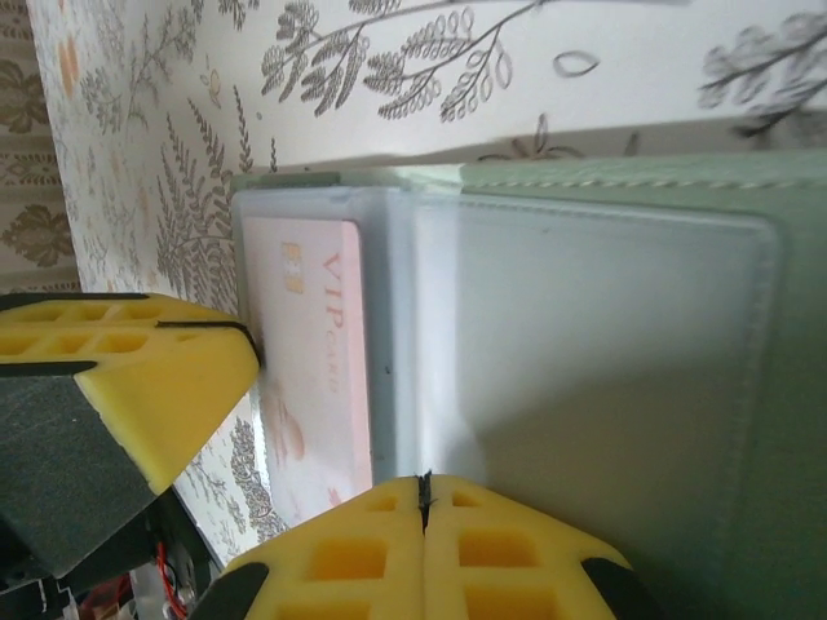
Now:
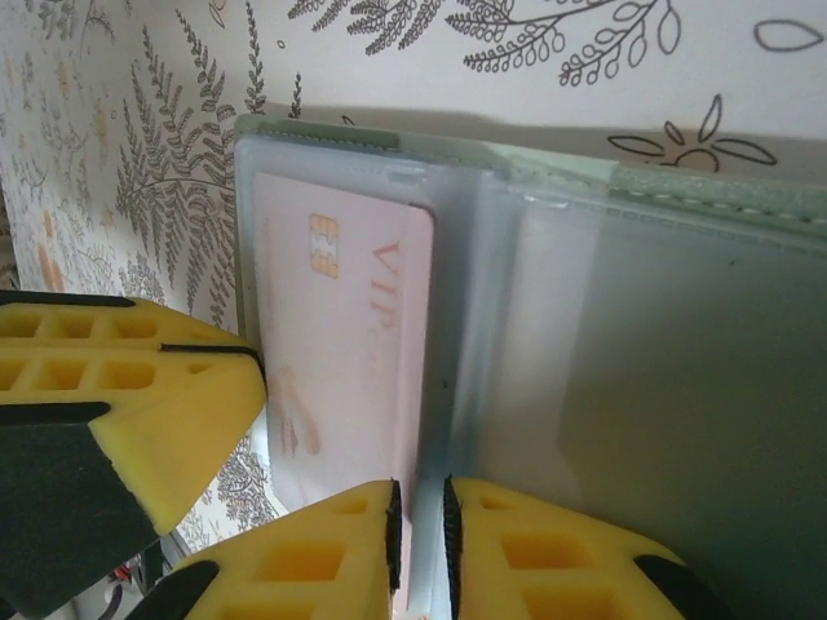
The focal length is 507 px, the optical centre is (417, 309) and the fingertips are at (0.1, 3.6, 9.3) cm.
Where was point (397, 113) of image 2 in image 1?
[340, 159]
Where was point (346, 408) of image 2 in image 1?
[319, 413]
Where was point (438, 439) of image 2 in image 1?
[385, 423]
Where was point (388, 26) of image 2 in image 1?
[327, 91]
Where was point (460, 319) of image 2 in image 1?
[388, 312]
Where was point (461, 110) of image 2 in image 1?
[381, 150]
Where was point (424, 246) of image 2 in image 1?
[354, 251]
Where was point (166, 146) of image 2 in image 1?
[188, 211]
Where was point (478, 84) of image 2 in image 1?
[389, 129]
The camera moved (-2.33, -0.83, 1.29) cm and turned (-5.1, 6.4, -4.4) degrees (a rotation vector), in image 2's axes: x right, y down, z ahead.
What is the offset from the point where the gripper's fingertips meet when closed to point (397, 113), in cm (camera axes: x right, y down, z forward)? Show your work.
In image 1: (340, 159)
Lens distortion: small
With the camera's turn undone = (340, 159) rotated by (5.1, -6.4, 4.4) degrees = (292, 96)
Disparity in x = 292 - 397 = -105 px
Pixels from centre = 292 - 417 = -125 px
Depth = (focal length · move right - pixels from centre · move ahead) / disparity = (507 · (-2.33) - (-125) · 1.29) / (-105) = (-1181.31 - (-161.25)) / (-105) = -1020.06 / (-105) = 9.7 cm
Right of the camera = (x - centre x) · depth / focal length = (397 - 417) · 9.7 / 507 = -0.4 cm
Down from the camera = (y - centre y) · depth / focal length = (113 - 309) · 9.7 / 507 = -3.7 cm
Offset = (right, down, depth) - fingertips = (-0.4, -3.7, 9.7) - (0.1, 3.6, 9.3) = (-0.5, -7.3, 0.4) cm
If I closed now, would that point be between the fingertips? no
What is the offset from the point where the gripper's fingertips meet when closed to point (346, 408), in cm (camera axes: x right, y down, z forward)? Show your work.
In image 1: (319, 413)
Lens distortion: small
With the camera's turn undone = (319, 413) rotated by (5.1, -6.4, 4.4) degrees = (254, 359)
Disparity in x = 254 - 346 = -92 px
Pixels from centre = 254 - 417 = -163 px
Depth = (focal length · move right - pixels from centre · move ahead) / disparity = (507 · (-2.33) - (-163) · 1.29) / (-92) = (-1181.31 - (-210.27)) / (-92) = -971.04 / (-92) = 10.6 cm
Right of the camera = (x - centre x) · depth / focal length = (346 - 417) · 10.6 / 507 = -1.5 cm
Down from the camera = (y - centre y) · depth / focal length = (408 - 309) · 10.6 / 507 = 2.1 cm
Offset = (right, down, depth) - fingertips = (-1.5, 2.1, 10.6) - (0.1, 3.6, 9.3) = (-1.6, -1.5, 1.3) cm
If I closed now, would that point be between the fingertips? no
